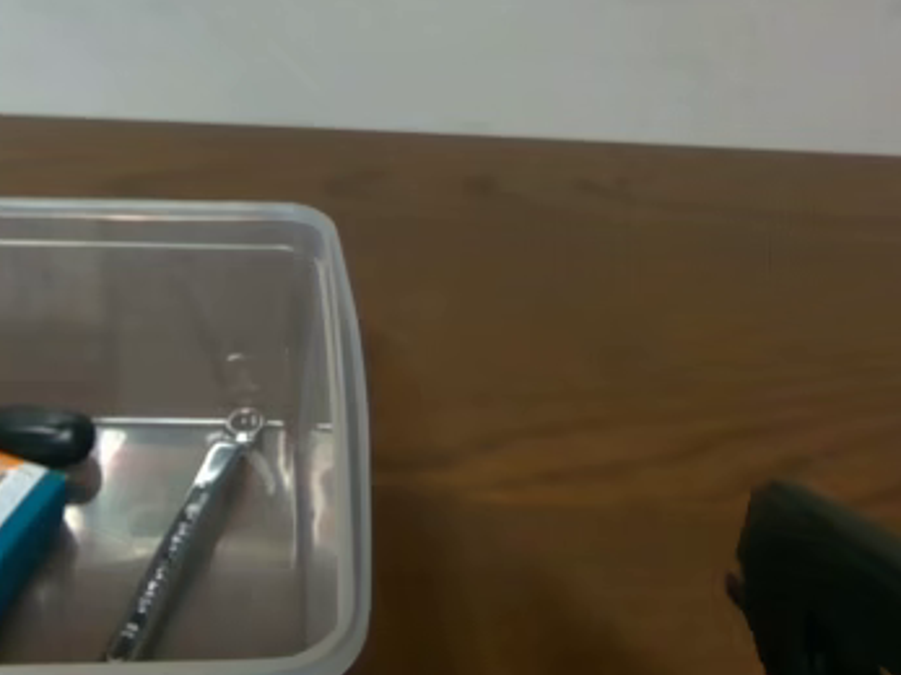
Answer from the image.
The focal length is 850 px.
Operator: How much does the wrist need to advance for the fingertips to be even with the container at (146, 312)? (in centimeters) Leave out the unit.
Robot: 20.7
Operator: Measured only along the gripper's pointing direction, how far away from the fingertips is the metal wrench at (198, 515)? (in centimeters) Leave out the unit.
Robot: 16.6
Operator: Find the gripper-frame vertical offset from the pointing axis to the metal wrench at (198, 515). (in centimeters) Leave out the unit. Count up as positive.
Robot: -14.7
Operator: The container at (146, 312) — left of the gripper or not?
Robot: Yes
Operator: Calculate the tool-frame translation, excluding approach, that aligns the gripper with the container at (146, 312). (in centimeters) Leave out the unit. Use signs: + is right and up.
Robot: (-7.0, -8.5)
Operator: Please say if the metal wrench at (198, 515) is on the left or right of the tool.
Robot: left
